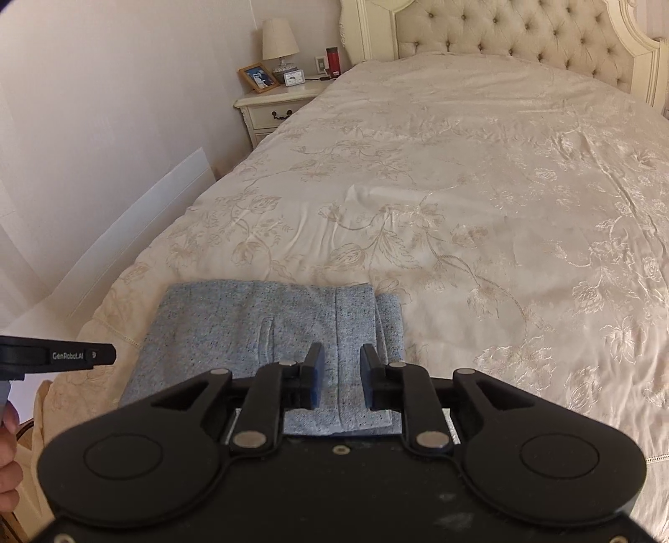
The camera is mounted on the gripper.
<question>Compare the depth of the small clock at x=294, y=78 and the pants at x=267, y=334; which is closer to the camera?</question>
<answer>The pants.</answer>
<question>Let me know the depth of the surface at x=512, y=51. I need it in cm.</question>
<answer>~103.1 cm.</answer>
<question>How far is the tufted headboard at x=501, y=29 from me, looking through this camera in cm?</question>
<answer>~96.9 cm.</answer>
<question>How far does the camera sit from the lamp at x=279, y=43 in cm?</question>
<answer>~126.7 cm.</answer>
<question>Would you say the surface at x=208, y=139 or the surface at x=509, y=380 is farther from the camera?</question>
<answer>The surface at x=208, y=139.</answer>
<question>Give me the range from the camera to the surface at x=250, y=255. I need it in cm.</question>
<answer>~42.8 cm.</answer>
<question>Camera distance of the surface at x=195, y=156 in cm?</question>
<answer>~124.4 cm.</answer>
